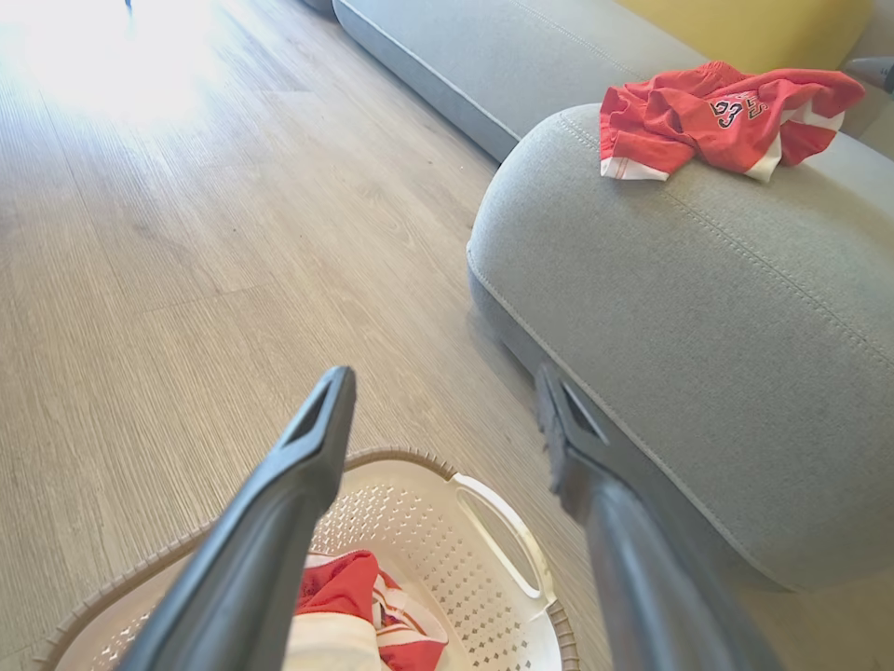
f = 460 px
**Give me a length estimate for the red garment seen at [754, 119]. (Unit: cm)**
24.3

